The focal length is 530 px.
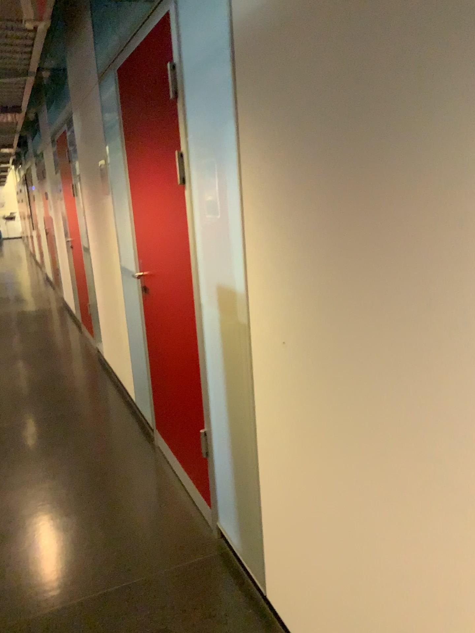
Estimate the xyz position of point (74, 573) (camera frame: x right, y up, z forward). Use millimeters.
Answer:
(-645, -1051, 2094)

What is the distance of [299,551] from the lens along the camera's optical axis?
5.04 feet

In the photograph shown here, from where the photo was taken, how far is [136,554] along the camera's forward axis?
2.18 metres

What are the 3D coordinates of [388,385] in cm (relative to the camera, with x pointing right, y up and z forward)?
(30, -15, 103)

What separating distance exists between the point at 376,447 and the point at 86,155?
10.8 ft

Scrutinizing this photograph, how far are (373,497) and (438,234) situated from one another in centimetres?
60

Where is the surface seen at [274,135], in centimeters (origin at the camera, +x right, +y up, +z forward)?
(10, 44, 132)

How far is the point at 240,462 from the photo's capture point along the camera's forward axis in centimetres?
194

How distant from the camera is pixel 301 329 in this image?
4.38 feet

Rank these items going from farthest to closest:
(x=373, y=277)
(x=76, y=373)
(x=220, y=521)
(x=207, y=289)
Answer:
(x=76, y=373) → (x=220, y=521) → (x=207, y=289) → (x=373, y=277)

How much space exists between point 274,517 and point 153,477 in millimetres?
1238

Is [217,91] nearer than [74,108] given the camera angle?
Yes

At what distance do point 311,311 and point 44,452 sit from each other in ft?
7.96

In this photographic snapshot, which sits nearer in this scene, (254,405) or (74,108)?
(254,405)

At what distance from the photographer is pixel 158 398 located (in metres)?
2.91

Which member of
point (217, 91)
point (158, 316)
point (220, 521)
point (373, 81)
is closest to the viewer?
point (373, 81)

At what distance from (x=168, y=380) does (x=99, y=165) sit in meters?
1.79

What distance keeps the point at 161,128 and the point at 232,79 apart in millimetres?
862

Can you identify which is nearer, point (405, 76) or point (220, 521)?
point (405, 76)

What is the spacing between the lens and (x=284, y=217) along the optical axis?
1333mm

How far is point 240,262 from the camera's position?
166 centimetres

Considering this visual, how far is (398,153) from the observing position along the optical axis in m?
0.91

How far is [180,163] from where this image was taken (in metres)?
2.06
